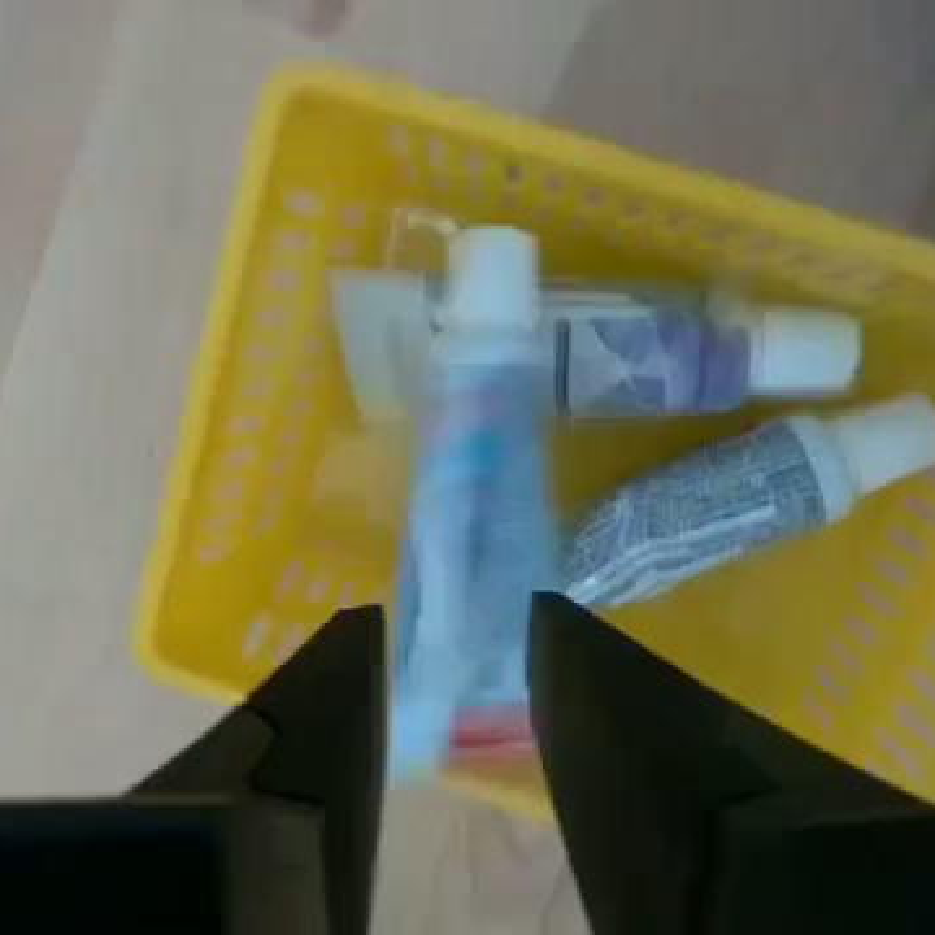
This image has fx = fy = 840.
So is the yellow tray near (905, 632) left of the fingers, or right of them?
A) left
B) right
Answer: B
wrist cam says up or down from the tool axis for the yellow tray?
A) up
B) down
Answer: B
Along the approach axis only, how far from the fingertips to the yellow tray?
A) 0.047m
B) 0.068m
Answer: A
